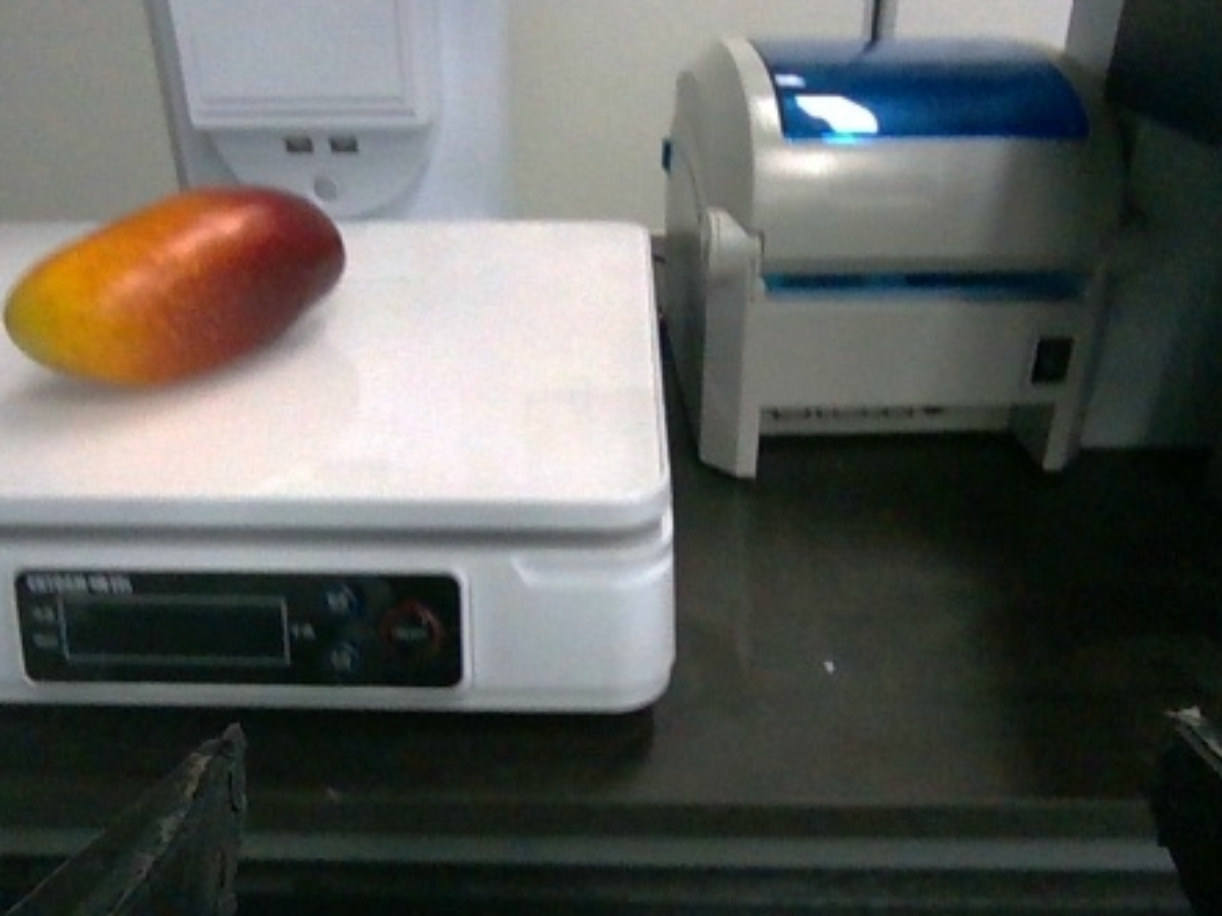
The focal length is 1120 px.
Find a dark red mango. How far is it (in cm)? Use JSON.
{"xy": [180, 285], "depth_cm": 35.8}
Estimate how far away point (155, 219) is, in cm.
36.7
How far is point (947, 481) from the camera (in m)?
0.513
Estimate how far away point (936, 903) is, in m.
0.360
